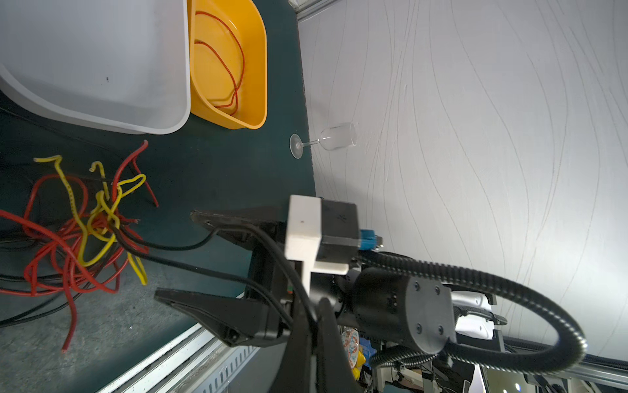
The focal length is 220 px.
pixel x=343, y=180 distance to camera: 0.751 metres.
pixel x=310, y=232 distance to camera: 0.127 metres.
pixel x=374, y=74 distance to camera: 0.680 metres.
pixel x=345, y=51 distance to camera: 0.715 metres.
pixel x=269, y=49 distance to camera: 0.579 metres.
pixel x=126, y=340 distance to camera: 0.272 metres.
